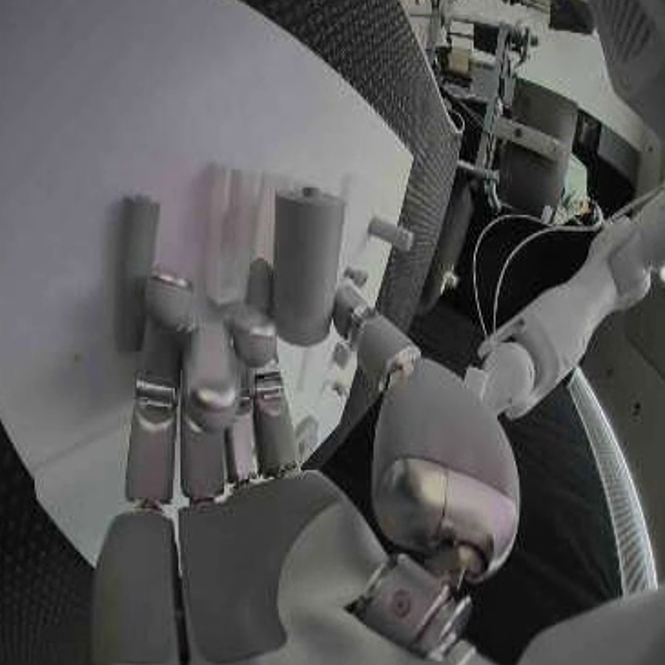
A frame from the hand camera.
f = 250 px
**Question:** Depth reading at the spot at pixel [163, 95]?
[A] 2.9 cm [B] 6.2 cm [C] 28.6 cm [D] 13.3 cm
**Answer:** B

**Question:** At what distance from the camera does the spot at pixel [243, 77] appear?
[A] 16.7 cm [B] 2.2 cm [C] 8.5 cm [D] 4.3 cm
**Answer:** C

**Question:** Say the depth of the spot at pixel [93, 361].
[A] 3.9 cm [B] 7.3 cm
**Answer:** B

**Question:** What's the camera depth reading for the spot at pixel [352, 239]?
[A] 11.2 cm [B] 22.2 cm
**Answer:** B

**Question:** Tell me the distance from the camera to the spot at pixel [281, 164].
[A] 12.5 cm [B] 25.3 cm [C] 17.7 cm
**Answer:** A

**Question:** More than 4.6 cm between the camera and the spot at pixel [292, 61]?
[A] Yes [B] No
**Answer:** A

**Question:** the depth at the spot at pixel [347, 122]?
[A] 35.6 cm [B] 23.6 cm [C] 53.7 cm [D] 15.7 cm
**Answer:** D

